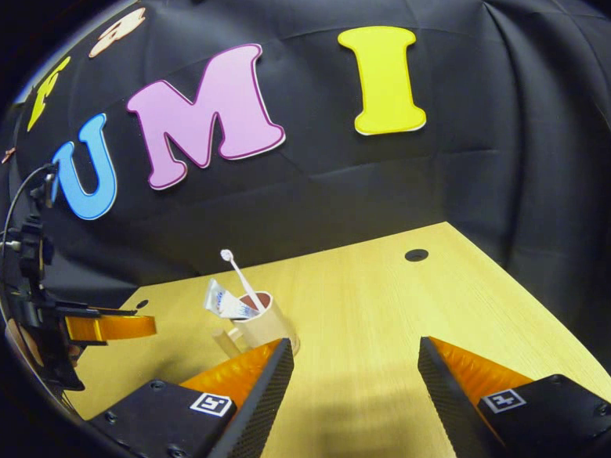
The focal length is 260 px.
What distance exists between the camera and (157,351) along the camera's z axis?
41.2 cm

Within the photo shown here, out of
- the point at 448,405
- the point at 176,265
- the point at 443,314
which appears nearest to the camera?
the point at 448,405

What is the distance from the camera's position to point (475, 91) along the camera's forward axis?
40.2 cm

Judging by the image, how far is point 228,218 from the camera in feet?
2.037

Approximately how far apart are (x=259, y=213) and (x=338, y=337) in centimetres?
38.3

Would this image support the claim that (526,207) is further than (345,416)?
Yes

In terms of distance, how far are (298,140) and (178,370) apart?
57.3cm

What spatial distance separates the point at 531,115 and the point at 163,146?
0.875m

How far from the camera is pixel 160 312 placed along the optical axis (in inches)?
22.56

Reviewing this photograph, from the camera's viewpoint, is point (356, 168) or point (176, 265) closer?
point (356, 168)

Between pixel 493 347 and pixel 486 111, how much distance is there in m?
0.565

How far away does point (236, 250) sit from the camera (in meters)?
0.680

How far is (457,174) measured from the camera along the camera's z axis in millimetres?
512

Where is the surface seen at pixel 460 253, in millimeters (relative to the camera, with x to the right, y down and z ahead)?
(317, 57, 447)

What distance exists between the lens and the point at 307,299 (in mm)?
471

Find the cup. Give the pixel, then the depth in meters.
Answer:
(262,322), 0.315 meters

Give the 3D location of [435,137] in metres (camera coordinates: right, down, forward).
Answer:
(0.283, -0.238, 0.477)

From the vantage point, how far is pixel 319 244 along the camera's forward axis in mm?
653
